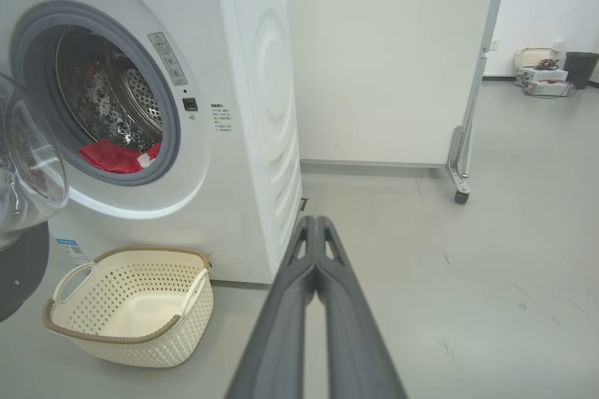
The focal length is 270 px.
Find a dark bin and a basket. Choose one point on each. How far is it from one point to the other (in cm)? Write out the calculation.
Dark bin: pixel (579, 65), depth ≈ 191.4 cm
Basket: pixel (133, 314), depth ≈ 65.1 cm
Difference across the image ≈ 282.1 cm
Depth difference = 191.4 - 65.1 = 126.3 cm
Distance = sqrt(difference across the image^2 + depth difference^2) = sqrt(282.1^2 + 126.3^2) = 309.1 cm
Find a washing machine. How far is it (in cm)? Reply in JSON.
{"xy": [180, 76], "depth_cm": 42.8}
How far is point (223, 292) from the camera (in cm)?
70.4
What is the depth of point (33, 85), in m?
0.485
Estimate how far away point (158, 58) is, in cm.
41.6
